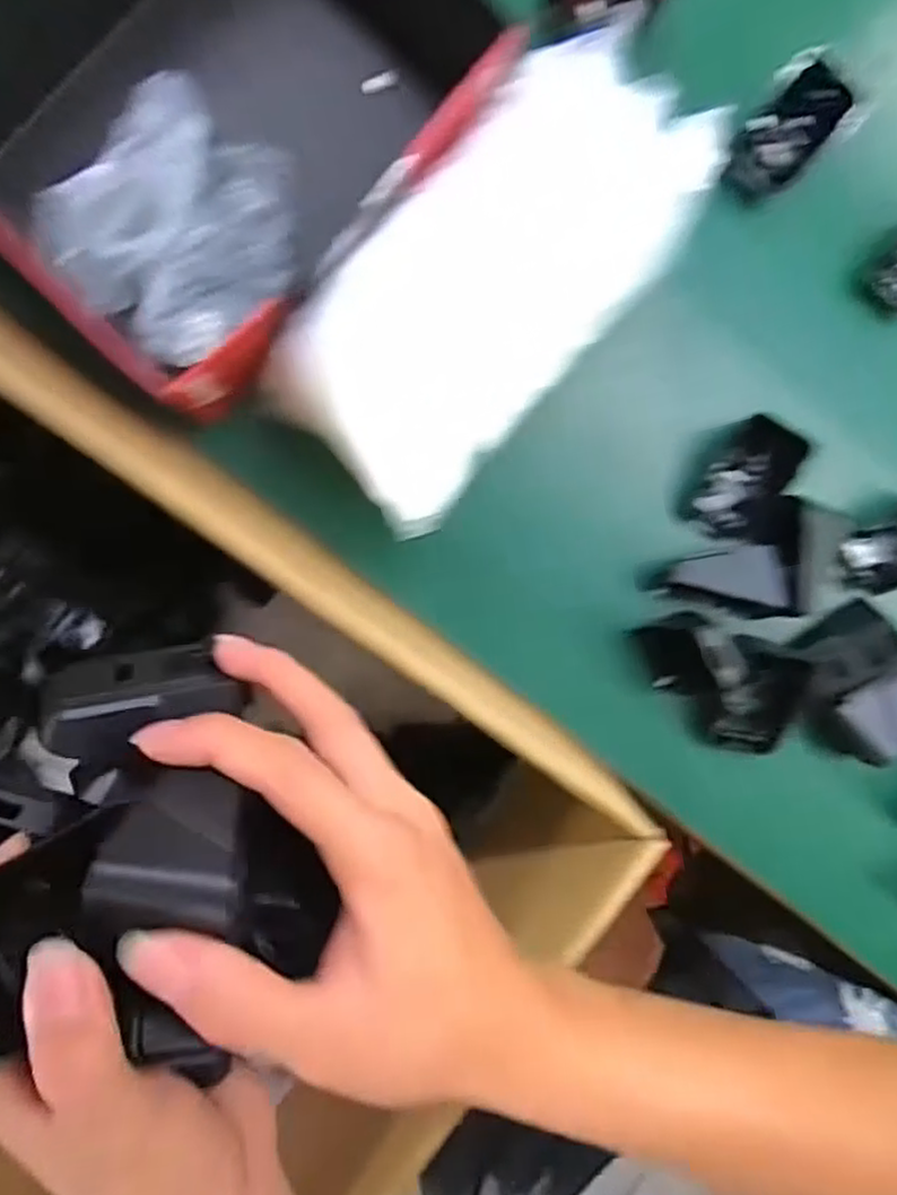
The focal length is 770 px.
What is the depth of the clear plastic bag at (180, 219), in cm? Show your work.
Opposite edges: (272, 146), (108, 321)
Physical size ≈ 12.7 cm
Apparent size = sqrt((272 - 108)^2 + (321 - 146)^2) = 240 px
Depth = focal length * physical size / apparent size = 770 * 12.7 / 240 = 40.7 cm
